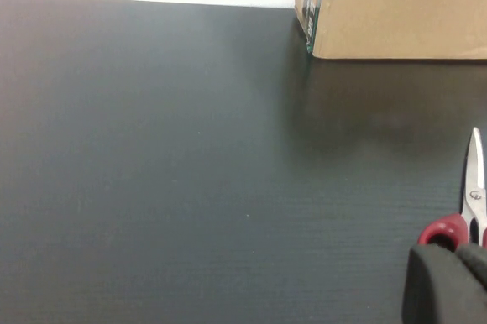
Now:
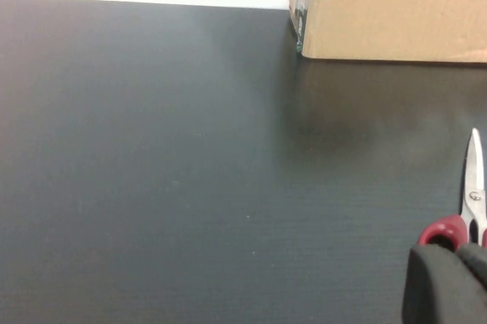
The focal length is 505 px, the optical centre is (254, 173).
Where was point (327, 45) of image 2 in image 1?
[337, 44]
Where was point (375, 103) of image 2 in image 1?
[386, 102]
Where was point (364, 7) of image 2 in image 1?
[374, 6]
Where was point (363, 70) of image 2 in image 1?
[373, 68]
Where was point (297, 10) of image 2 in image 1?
[306, 10]
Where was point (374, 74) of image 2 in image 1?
[384, 72]
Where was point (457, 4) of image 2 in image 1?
[466, 2]
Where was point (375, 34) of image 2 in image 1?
[385, 33]
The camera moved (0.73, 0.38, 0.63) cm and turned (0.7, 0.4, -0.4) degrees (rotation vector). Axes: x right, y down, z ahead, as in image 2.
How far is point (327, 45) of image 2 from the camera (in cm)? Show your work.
In image 1: (337, 44)
Lens distortion: small
Corrected for the turn = (337, 44) rotated by (-0.7, -0.4, 0.4) degrees = (334, 51)
Parallax in x = 334 − 327 = 7 px, too small to triangulate
Depth ≈ 48.4 cm
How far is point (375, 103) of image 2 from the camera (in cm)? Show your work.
In image 1: (386, 102)
Lens distortion: small
Corrected for the turn = (386, 102) rotated by (-0.7, -0.4, 0.4) degrees = (382, 109)
Parallax in x = 382 − 375 = 7 px, too small to triangulate
Depth ≈ 43.6 cm
